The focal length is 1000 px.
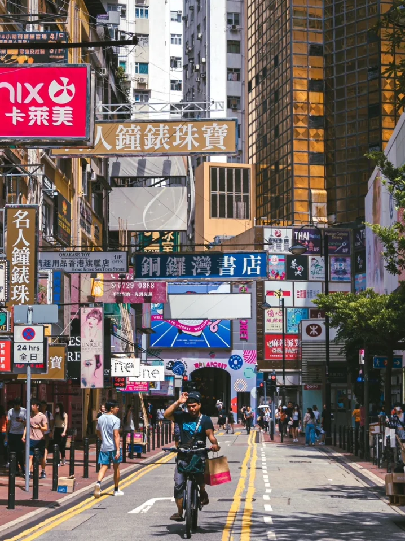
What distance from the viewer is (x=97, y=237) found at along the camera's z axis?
2314 inches

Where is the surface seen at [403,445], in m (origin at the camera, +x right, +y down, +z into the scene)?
(3.21, 2.80, 15.92)

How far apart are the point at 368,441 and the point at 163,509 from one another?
58.4ft

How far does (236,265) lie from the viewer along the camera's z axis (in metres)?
29.7

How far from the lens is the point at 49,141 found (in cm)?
1425

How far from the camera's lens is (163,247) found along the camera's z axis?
71.2m

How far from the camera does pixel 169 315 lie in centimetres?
7847

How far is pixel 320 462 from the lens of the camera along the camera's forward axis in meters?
34.4

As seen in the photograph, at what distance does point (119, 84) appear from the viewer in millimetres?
67724

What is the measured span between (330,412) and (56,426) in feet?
82.2

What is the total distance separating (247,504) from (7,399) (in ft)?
71.7

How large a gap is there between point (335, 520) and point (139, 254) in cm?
1515

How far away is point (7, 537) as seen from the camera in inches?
571

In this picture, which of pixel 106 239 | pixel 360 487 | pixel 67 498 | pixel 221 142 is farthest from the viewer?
pixel 106 239

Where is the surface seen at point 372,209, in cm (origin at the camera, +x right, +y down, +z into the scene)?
(1053, -375, 6216)

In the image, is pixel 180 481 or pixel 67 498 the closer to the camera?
pixel 180 481

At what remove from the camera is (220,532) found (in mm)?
14645

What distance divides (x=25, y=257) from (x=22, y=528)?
13.7 metres

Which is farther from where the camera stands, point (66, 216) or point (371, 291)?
point (66, 216)

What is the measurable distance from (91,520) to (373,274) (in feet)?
153

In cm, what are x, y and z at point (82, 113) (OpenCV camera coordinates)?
(-171, -224, 1435)

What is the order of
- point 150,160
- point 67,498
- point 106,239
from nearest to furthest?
1. point 67,498
2. point 150,160
3. point 106,239

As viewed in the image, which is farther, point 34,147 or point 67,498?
point 67,498
